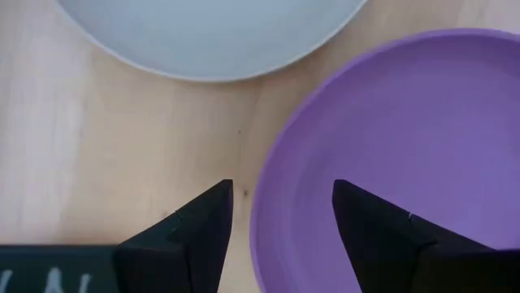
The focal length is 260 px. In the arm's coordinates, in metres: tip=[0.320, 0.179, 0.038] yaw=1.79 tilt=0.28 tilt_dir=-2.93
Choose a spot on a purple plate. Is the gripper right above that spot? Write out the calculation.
Purple plate: at (405, 127)
Going straight down, the gripper lands at: (281, 180)
Error right in the picture ≈ 0.067 m
Error up in the picture ≈ 0.028 m
Picture right, in the arm's axes = (cos(yaw), sin(yaw)) = (cos(1.79), sin(1.79)) = (-0.217, 0.976)
Picture up, in the arm's axes = (-sin(yaw), cos(yaw)) = (-0.976, -0.217)
Move = error right × picture right + error up × picture up = 0.067 × (-0.217, 0.976) + 0.028 × (-0.976, -0.217) = (-0.042, 0.059) m
Target = tip + move = (0.320, 0.179) + (-0.042, 0.059) = (0.278, 0.238) m
Length of the move = √((-0.042)² + 0.059²) = 0.072 m
Lined up (within 0.02 m)? 0.072 ≥ 0.02, so no
